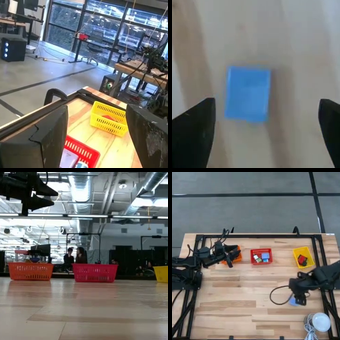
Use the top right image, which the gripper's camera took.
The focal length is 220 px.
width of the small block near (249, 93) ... 4.4 centimeters
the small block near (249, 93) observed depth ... 22.9 centimeters
